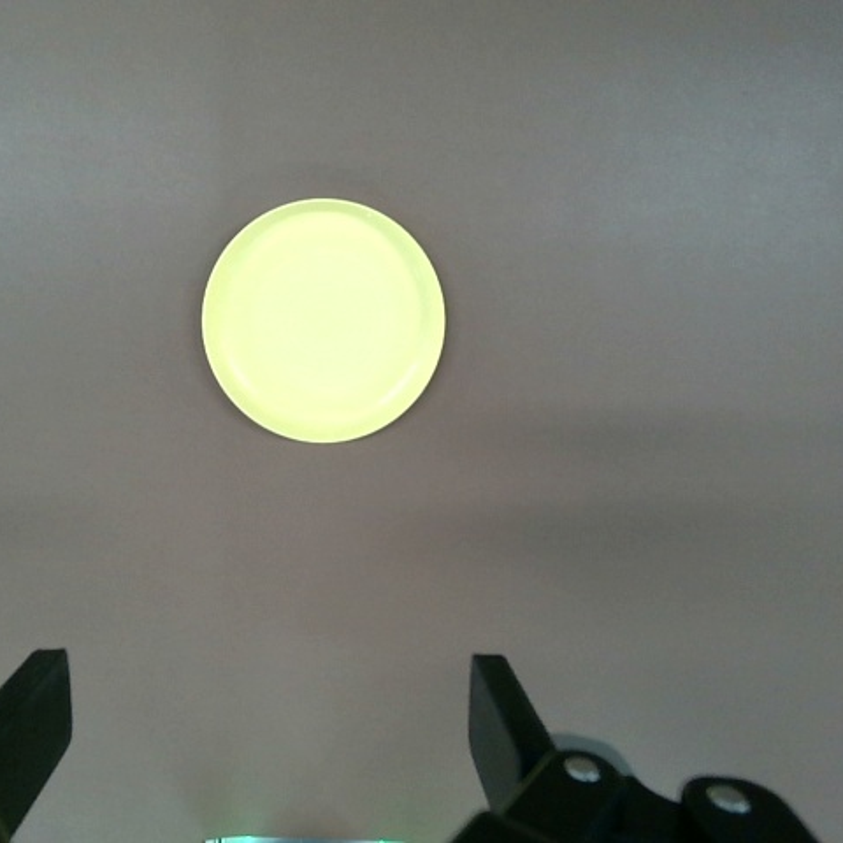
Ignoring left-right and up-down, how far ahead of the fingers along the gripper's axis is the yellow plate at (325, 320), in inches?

15.0 in

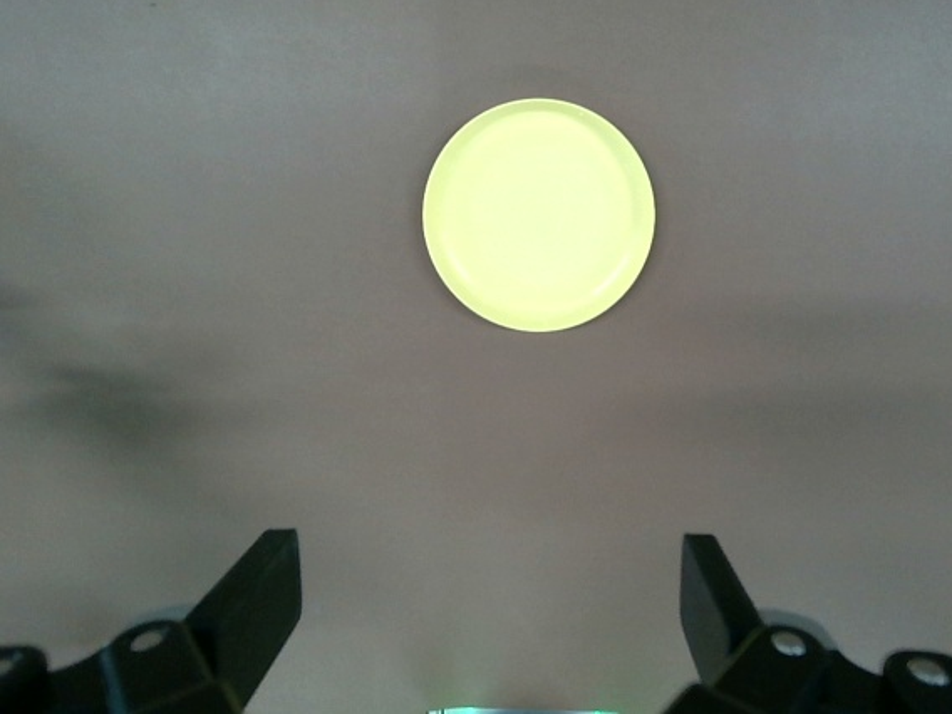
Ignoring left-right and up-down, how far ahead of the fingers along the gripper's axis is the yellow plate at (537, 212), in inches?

15.0 in

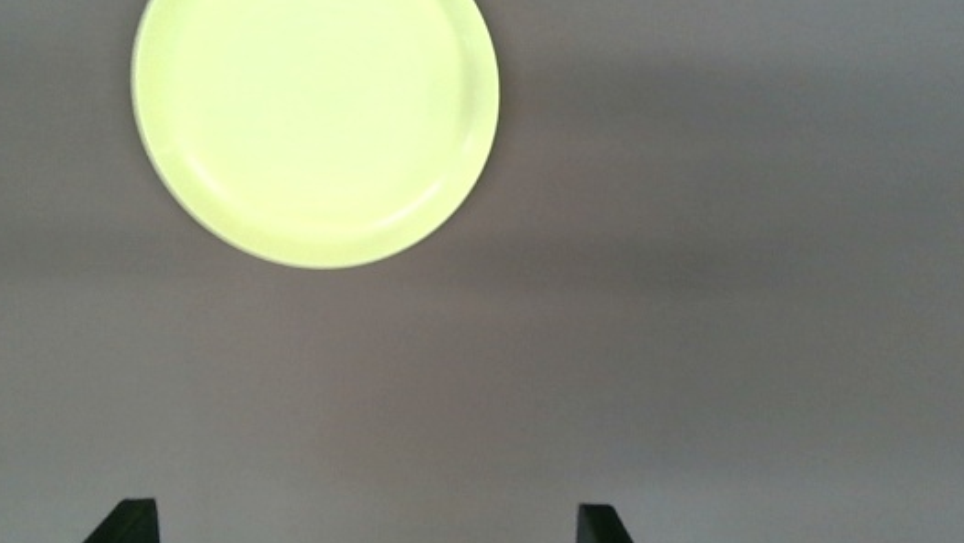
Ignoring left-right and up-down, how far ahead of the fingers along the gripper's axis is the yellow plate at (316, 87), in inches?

8.9 in

